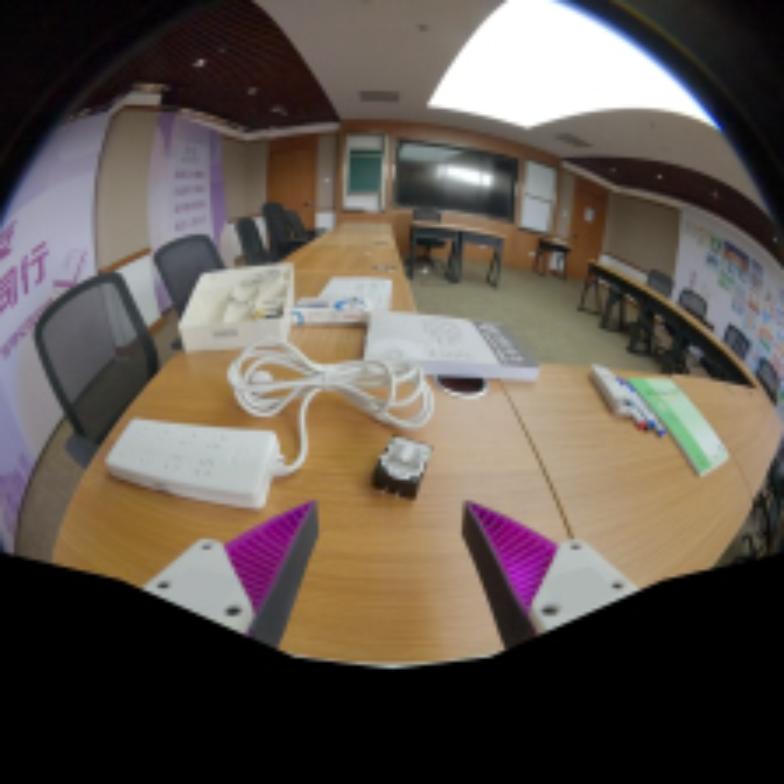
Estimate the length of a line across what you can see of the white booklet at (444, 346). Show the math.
Real span ≈ 28.3 cm
Endpoints: (369, 337), (533, 357)
Apparent span = √((533 − 369)² + (357 − 337)²) = 165 px
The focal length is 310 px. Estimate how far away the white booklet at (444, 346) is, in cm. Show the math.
Depth = focal length × real span ÷ apparent span = 310 × 28.3 ÷ 165 = 53.2 cm
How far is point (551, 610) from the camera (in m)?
0.06
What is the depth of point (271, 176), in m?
4.15
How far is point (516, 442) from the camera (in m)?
0.35
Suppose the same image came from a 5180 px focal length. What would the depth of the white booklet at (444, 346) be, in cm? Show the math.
Depth = focal length × real span ÷ apparent span = 5180 × 28.3 ÷ 165 = 888.4 cm
